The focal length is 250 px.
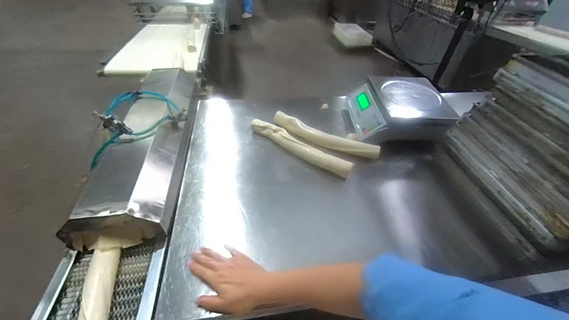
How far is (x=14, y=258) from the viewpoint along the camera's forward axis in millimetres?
1748

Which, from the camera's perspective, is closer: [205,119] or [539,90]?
[539,90]

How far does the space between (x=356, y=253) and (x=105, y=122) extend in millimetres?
798

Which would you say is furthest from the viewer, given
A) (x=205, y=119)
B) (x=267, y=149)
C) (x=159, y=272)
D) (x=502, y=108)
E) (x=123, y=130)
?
(x=205, y=119)

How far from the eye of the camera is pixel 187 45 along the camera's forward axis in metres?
1.373

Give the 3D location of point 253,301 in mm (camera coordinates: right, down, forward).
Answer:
(-55, 253, 443)

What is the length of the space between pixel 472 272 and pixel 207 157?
83.9cm

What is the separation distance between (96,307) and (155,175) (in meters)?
0.280

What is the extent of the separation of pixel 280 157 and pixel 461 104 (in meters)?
0.573

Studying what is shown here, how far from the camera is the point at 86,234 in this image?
1.723 feet

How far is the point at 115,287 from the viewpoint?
494 mm

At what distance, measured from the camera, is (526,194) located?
0.555 metres

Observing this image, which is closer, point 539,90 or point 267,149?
point 539,90

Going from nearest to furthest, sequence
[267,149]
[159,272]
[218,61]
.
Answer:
[159,272] < [267,149] < [218,61]

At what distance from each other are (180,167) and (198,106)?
370 mm

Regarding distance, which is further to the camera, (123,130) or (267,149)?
(267,149)

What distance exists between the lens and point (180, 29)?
1.566 m

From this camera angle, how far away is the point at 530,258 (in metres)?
0.567

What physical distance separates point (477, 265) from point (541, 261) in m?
0.139

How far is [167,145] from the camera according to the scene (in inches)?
27.75

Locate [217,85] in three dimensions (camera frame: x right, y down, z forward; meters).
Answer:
(-0.596, -0.669, 2.217)

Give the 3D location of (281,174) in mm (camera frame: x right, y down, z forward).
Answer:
(-8, 43, 751)

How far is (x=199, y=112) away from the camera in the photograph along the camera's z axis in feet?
3.174
